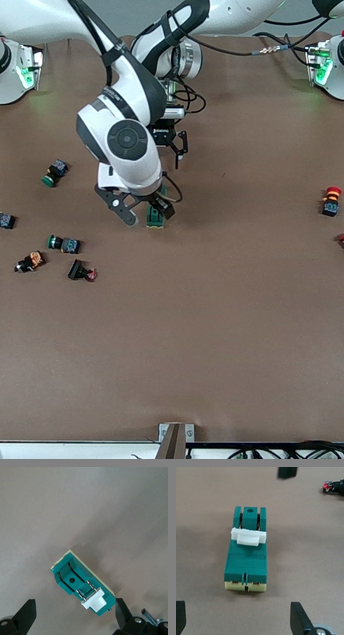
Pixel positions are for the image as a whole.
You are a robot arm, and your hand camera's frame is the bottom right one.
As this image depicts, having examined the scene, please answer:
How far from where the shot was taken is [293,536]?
0.913 feet

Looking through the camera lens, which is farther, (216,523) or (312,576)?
(216,523)

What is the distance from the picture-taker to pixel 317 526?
30.1 cm

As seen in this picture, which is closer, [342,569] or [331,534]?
[342,569]

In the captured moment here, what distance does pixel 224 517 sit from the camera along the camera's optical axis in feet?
1.01

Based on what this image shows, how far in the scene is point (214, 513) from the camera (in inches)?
12.35

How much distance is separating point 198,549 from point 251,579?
0.10 m

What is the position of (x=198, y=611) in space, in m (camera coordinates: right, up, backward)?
(-0.061, -0.060, -0.181)

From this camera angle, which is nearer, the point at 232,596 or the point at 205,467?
the point at 232,596

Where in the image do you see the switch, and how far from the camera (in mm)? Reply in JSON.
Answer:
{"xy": [247, 558], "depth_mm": 196}

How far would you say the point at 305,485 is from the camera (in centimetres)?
41.9

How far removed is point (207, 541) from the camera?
0.26m

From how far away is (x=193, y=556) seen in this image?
0.774 feet

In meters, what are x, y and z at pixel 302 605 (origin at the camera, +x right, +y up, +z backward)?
(0.044, -0.056, -0.194)

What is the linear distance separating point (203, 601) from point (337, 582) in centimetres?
15.2

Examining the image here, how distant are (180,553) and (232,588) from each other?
9.2 centimetres

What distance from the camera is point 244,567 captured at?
188mm

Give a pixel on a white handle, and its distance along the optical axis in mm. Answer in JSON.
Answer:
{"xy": [249, 536], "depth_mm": 199}

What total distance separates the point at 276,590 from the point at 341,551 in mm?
117
